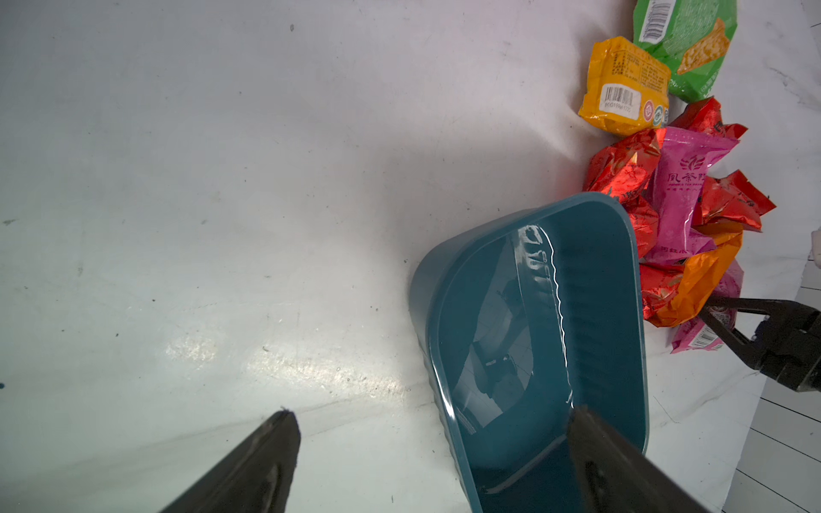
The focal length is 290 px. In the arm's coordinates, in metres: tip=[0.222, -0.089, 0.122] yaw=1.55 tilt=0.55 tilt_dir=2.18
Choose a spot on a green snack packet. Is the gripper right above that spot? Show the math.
Green snack packet: at (685, 30)
Spot straight below the gripper: (346, 315)
Error right in the picture ≈ 0.265 m
Error up in the picture ≈ 0.196 m
Picture right, in the arm's axes = (cos(yaw), sin(yaw)) = (cos(1.55), sin(1.55)) = (0.021, 1.000)
Picture up, in the arm's axes = (-sin(yaw), cos(yaw)) = (-1.000, 0.021)
Move = error right × picture right + error up × picture up = 0.265 × (0.021, 1.000) + 0.196 × (-1.000, 0.021) = (-0.190, 0.269) m
Target = tip + move = (0.222, -0.089) + (-0.190, 0.269) = (0.032, 0.180) m
Distance to move = √((-0.190)² + 0.269²) = 0.329 m
Lined up (within 0.02 m)? 0.329 ≥ 0.02, so no
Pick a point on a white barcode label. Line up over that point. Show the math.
White barcode label: at (620, 100)
Spot straight below the gripper: (346, 315)
Error right in the picture ≈ 0.209 m
Error up in the picture ≈ 0.141 m
Picture right, in the arm's axes = (cos(yaw), sin(yaw)) = (cos(1.55), sin(1.55)) = (0.021, 1.000)
Picture up, in the arm's axes = (-sin(yaw), cos(yaw)) = (-1.000, 0.021)
Move = error right × picture right + error up × picture up = 0.209 × (0.021, 1.000) + 0.141 × (-1.000, 0.021) = (-0.137, 0.212) m
Target = tip + move = (0.222, -0.089) + (-0.137, 0.212) = (0.085, 0.123) m
Distance to move = √((-0.137)² + 0.212²) = 0.252 m
Already lined up (within 0.02 m)? 0.252 ≥ 0.02, so no
